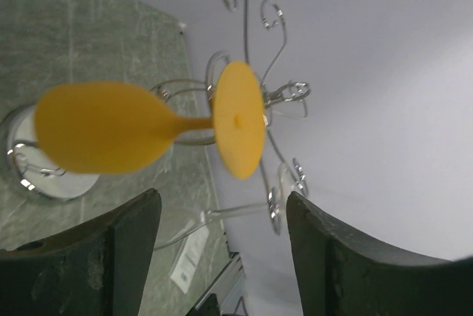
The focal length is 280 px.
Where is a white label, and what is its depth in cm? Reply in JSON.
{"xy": [193, 248], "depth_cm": 67.5}
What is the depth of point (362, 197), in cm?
72.0
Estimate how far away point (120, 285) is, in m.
0.097
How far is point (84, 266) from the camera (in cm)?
7.4
